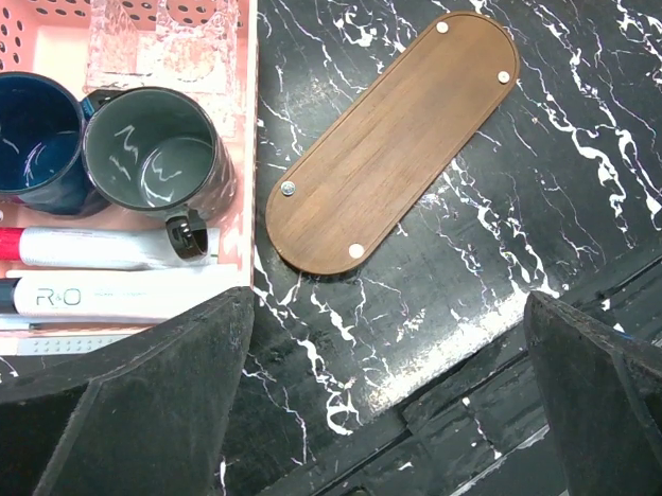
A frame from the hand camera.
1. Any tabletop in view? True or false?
True.
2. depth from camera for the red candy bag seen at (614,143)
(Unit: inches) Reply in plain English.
I don't see a red candy bag.
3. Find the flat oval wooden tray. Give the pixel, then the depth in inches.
(393,141), 16.3 inches
